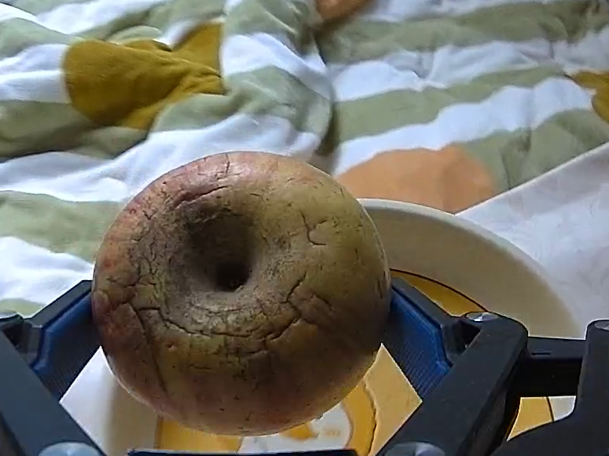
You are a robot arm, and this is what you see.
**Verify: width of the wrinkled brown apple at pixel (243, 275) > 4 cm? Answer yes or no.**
Yes

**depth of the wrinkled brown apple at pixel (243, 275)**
Approx. 12.0 cm

